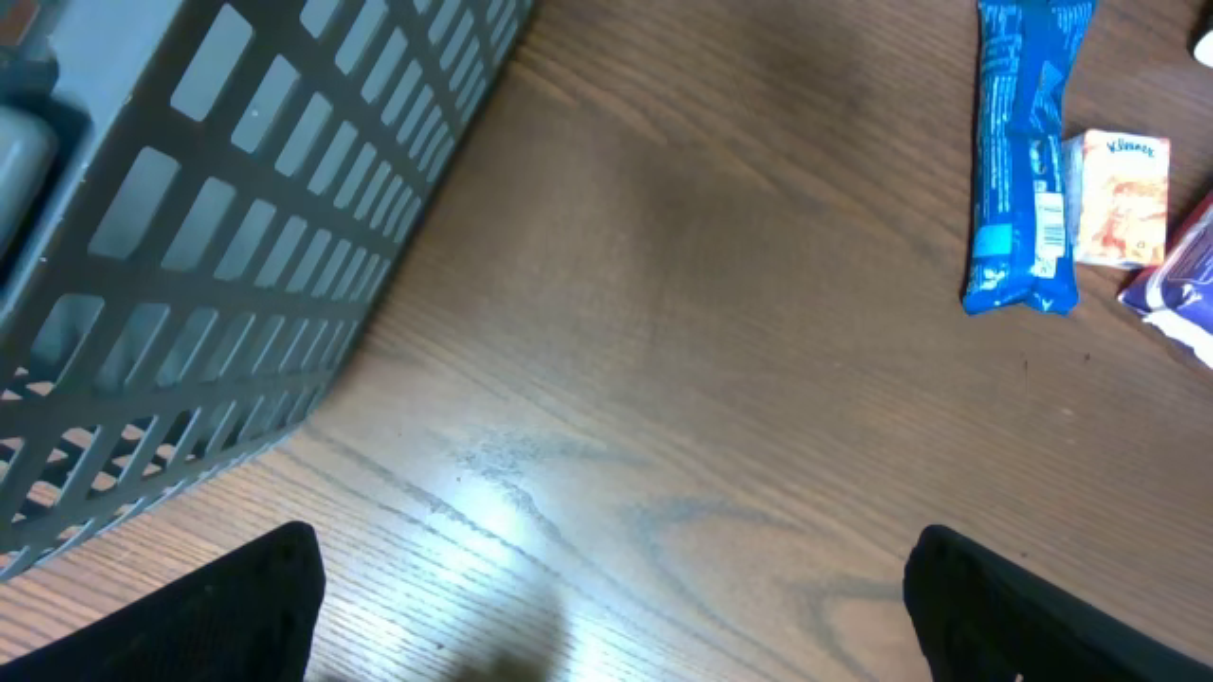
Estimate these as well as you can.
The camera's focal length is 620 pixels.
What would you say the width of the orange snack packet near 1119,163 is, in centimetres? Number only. 5.3
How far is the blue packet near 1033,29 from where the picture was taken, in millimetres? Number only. 358
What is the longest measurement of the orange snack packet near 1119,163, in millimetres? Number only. 77
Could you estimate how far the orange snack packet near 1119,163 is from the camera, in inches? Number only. 13.8
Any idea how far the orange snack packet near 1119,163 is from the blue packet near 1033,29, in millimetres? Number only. 93
